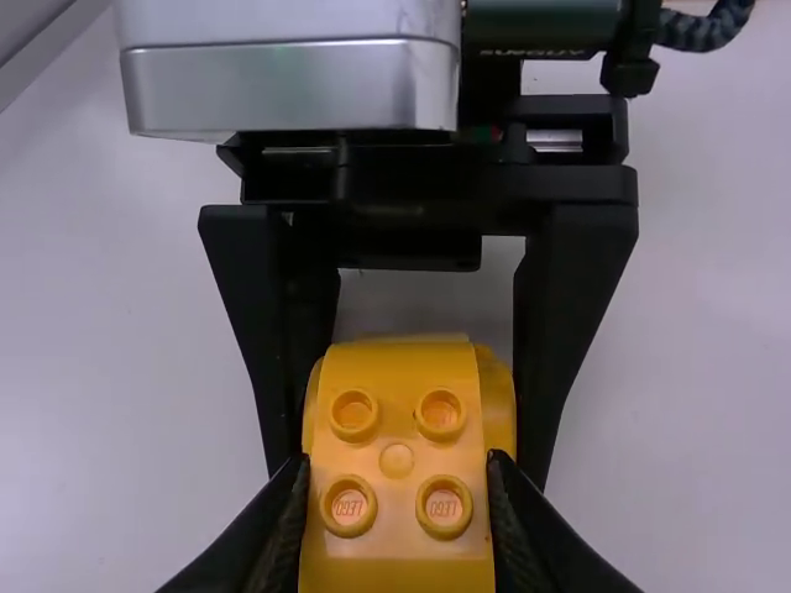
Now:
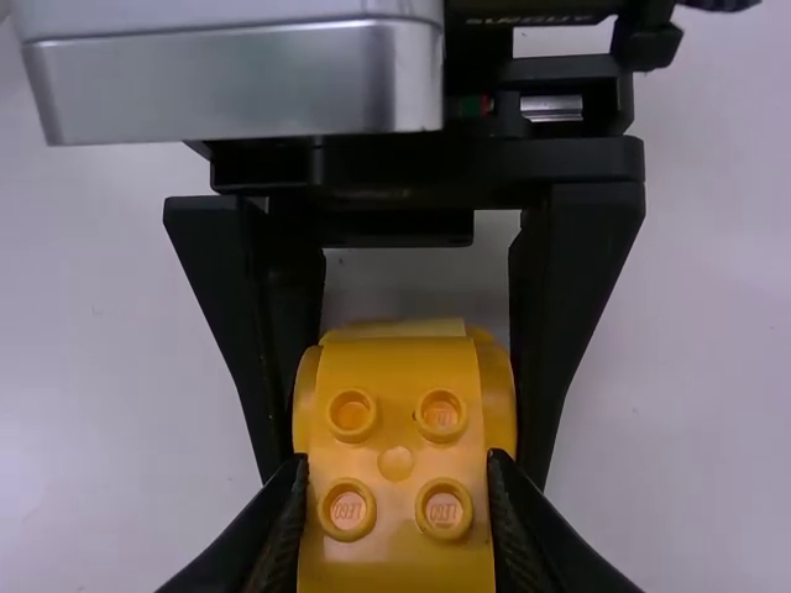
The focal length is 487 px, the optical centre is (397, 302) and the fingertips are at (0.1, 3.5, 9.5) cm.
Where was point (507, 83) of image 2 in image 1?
[515, 116]
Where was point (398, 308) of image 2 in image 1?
[406, 326]
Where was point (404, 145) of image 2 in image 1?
[420, 164]
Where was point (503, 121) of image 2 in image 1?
[511, 148]
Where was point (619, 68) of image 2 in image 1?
[613, 105]
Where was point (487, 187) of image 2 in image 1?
[494, 206]
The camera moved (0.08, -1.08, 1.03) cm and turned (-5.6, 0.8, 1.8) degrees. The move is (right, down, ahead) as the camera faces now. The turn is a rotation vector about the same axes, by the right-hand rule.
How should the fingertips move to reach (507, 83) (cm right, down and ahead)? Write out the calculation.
Match in image 1: (515, 116)
Lens distortion: small
Without the rotation = (515, 116) rotated by (5.6, -0.8, -1.8) degrees = (506, 56)
Parallax in y = 56 - 83 = -27 px
Pixels from centre = 56 - 302 = -246 px
Depth = (focal length * move down - pixels from centre * move ahead) / parallax = (487 * (-1.08) - (-246) * 1.03) / (-27) = (-525.96 - (-253.38)) / (-27) = -272.58 / (-27) = 10.1 cm
Right of the camera = (x - centre x) * depth / focal length = (507 - 397) * 10.1 / 487 = 2.3 cm
Down from the camera = (y - centre y) * depth / focal length = (83 - 302) * 10.1 / 487 = -4.5 cm
Offset = (right, down, depth) - fingertips = (2.3, -4.5, 10.1) - (0.1, 3.5, 9.5) = (2.2, -8.0, 0.6) cm
Between the fingers? no
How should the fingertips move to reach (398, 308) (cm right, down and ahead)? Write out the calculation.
Match in image 1: (406, 326)
Lens distortion: small
Without the rotation = (406, 326) rotated by (5.6, -0.8, -1.8) degrees = (399, 278)
Parallax in y = 278 - 308 = -30 px
Pixels from centre = 278 - 302 = -24 px
Depth = (focal length * move down - pixels from centre * move ahead) / parallax = (487 * (-1.08) - (-24) * 1.03) / (-30) = (-525.96 - (-24.72)) / (-30) = -501.24 / (-30) = 16.7 cm
Right of the camera = (x - centre x) * depth / focal length = (398 - 397) * 16.7 / 487 = 0.0 cm
Down from the camera = (y - centre y) * depth / focal length = (308 - 302) * 16.7 / 487 = 0.2 cm
Offset = (right, down, depth) - fingertips = (0.0, 0.2, 16.7) - (0.1, 3.5, 9.5) = (-0.1, -3.3, 7.2) cm
Between the fingers? no
